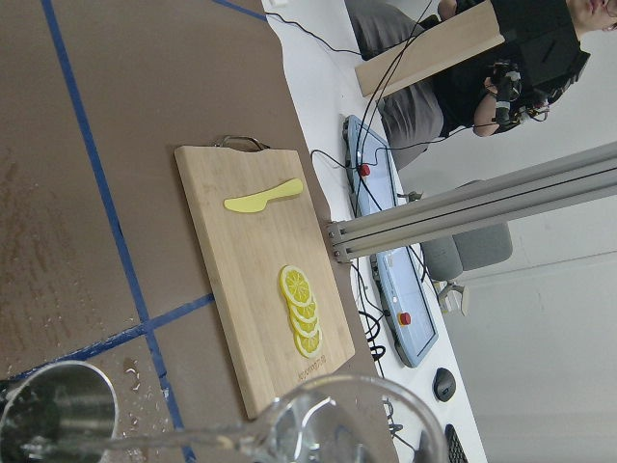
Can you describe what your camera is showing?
A wooden cutting board with a yellow knife and lemon slices lies on a brown surface marked with blue lines, with a metal cup and a clear object close by and a seated person in the background.

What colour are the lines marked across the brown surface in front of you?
Blue

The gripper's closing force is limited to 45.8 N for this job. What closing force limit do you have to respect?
My closing force limit is 45.8 N.

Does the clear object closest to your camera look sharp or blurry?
Blurry

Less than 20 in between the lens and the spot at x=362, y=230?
nope

